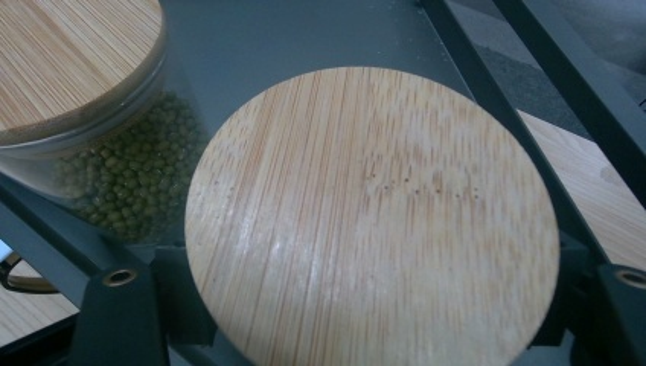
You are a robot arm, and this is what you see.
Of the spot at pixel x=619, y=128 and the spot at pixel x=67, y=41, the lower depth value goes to the spot at pixel x=67, y=41.
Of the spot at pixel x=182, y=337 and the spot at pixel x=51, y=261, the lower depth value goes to the spot at pixel x=182, y=337.
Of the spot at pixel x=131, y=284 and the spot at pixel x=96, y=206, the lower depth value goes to the spot at pixel x=131, y=284.
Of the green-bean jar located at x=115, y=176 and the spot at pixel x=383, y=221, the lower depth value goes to the spot at pixel x=383, y=221.
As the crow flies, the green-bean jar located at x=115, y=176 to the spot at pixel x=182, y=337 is 5.3 centimetres.
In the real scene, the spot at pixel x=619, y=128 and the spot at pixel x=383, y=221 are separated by 10.8 centimetres, point to point.
